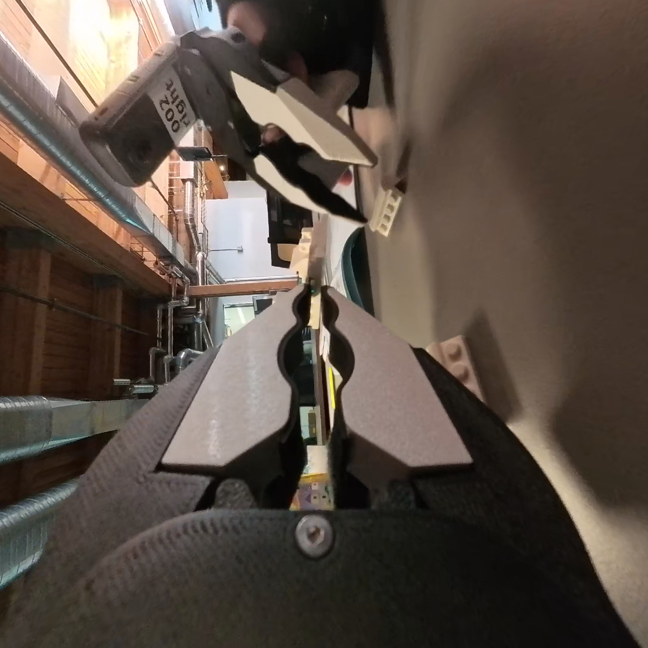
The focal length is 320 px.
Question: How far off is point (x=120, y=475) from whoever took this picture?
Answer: 62 millimeters.

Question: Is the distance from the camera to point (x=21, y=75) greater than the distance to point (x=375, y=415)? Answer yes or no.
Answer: Yes.

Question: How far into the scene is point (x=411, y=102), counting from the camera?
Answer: 147 millimeters.

